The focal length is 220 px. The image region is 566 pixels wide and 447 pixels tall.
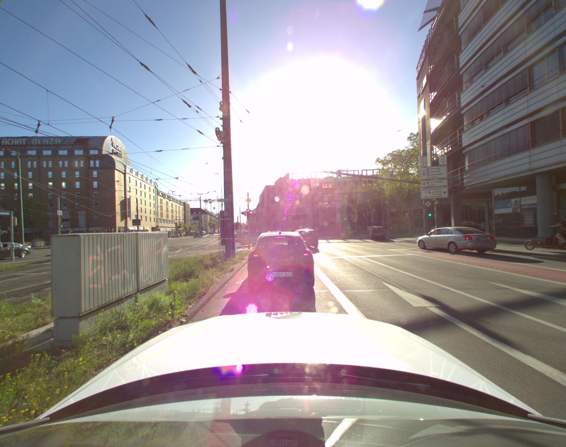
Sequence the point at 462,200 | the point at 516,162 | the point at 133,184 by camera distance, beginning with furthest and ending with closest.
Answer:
the point at 133,184
the point at 462,200
the point at 516,162

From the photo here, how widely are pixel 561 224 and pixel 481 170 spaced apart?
25.0ft

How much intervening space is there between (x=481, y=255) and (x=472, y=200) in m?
17.2

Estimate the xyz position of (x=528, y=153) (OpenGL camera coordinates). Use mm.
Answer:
(14534, 4096, -13529)

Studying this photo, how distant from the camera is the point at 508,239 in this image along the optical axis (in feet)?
57.6

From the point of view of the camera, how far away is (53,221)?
5386 centimetres

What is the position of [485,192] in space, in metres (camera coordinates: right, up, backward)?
(20.04, 3.03, -22.53)

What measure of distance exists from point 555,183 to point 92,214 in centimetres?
8046

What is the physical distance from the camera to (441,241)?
44.1 feet

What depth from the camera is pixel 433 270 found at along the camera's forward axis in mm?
7746

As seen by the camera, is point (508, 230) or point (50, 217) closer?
point (508, 230)

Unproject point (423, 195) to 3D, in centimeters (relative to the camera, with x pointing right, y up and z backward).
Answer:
(1261, 244, -2041)

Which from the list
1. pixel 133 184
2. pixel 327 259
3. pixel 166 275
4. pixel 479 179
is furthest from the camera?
pixel 133 184

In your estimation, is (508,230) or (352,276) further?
(508,230)

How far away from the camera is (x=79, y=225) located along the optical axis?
5402 cm

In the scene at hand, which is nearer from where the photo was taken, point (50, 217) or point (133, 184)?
point (50, 217)

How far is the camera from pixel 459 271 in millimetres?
7552

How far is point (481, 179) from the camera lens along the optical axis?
17.0 meters

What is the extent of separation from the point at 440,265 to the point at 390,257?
257 centimetres

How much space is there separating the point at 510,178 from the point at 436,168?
576 centimetres

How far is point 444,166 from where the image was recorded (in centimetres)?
2013

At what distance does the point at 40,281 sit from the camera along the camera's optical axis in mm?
8426

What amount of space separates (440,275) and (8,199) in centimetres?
9158
